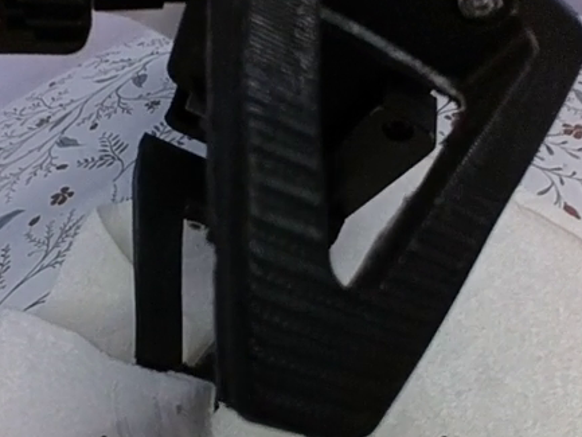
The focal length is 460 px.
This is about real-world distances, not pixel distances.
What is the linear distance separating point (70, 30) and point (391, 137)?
0.083 m

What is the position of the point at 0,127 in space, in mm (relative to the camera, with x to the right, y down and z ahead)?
(-265, -87, 358)

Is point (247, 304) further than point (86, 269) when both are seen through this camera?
No

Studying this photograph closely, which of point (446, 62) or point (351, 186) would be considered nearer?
point (446, 62)

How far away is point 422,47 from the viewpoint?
0.224 ft

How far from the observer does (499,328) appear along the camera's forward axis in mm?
152

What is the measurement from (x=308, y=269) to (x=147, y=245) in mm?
80

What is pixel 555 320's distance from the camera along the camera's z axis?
15.1 centimetres

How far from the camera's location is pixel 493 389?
135 mm

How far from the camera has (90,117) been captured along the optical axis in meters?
0.331

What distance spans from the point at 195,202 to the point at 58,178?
0.192 m

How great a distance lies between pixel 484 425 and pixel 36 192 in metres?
0.274

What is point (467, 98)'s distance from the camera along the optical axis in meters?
0.069

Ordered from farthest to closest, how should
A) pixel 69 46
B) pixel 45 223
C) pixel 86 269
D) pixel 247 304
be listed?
1. pixel 45 223
2. pixel 86 269
3. pixel 69 46
4. pixel 247 304

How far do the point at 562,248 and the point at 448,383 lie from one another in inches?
3.34

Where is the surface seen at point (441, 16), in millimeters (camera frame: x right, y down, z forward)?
(23, -31, 64)

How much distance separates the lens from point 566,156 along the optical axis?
8.77 inches

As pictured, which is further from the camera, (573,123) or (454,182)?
(573,123)

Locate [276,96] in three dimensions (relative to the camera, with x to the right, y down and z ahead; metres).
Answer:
(-0.001, -0.013, 0.046)

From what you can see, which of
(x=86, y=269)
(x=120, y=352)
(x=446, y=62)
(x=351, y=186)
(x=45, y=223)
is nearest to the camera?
(x=446, y=62)

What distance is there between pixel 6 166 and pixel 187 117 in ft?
0.779

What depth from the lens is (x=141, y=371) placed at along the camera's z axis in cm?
10.1

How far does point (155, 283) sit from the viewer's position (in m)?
0.111
